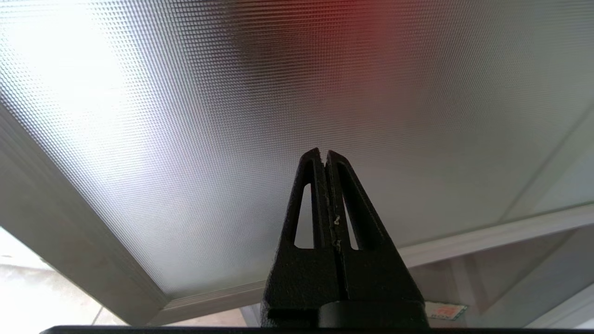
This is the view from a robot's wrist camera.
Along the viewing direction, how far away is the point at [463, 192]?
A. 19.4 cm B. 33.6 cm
B

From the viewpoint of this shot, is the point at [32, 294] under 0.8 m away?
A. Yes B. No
B

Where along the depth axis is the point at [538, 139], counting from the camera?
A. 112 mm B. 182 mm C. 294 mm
C

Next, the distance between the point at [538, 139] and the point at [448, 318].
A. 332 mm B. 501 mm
B

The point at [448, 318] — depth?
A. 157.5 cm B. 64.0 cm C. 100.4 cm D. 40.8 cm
B

